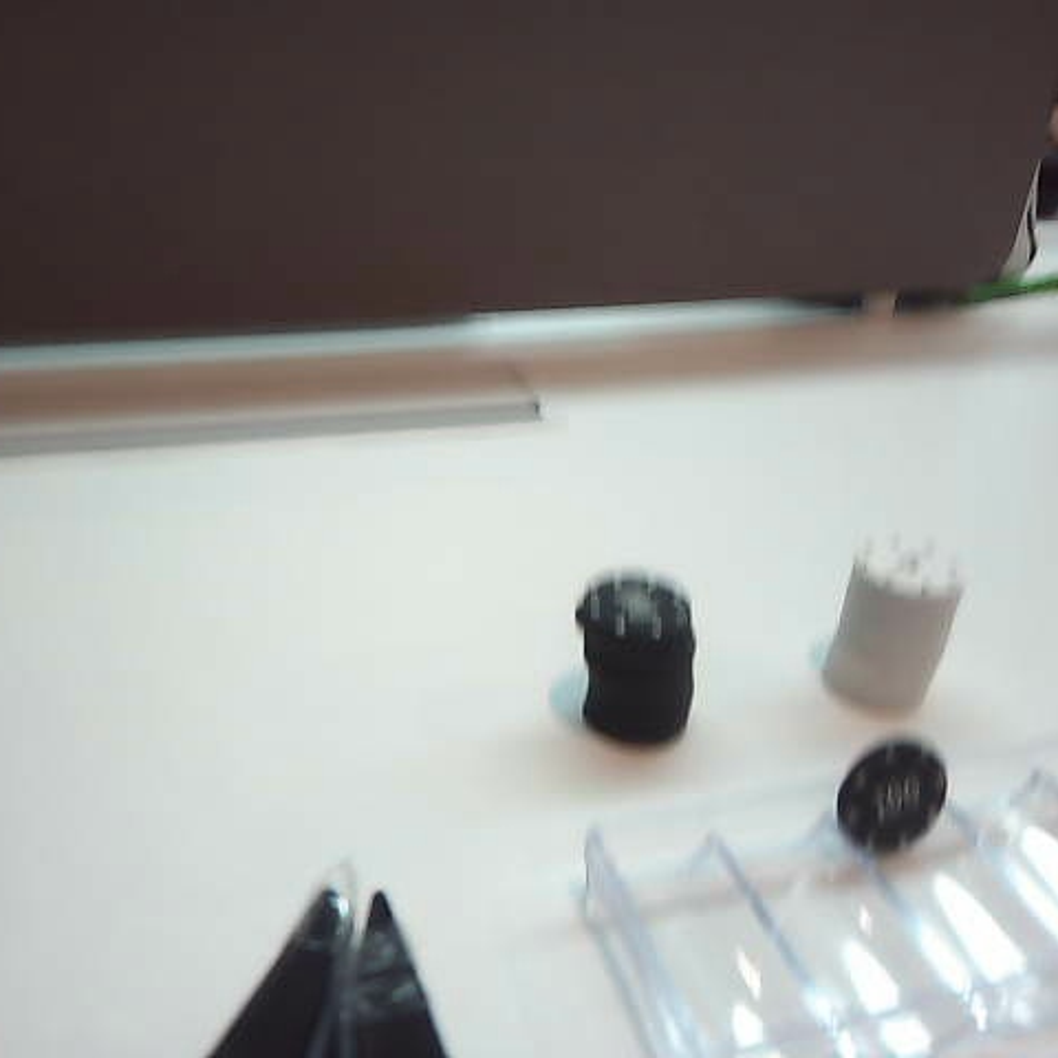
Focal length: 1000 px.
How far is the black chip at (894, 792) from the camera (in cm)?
31.1
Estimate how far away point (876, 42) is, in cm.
67.9
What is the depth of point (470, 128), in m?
0.66
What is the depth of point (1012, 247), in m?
0.78
